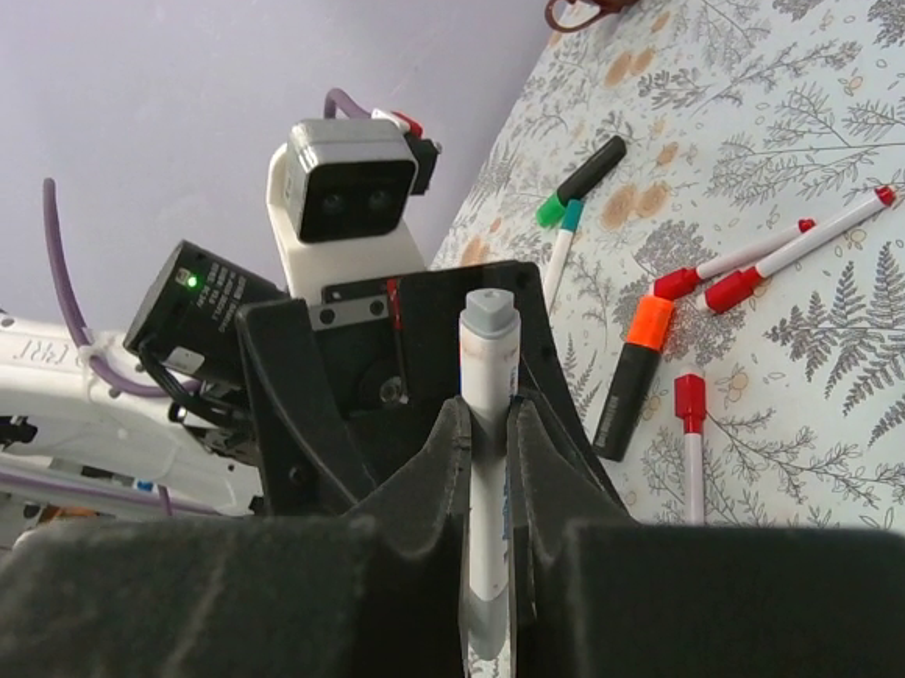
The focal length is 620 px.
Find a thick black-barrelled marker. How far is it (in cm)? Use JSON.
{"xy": [649, 328], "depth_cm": 37.8}
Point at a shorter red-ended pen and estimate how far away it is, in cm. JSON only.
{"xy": [677, 282], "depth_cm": 37.7}
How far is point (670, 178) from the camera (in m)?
0.45
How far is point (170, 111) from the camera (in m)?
0.72
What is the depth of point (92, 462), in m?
0.47
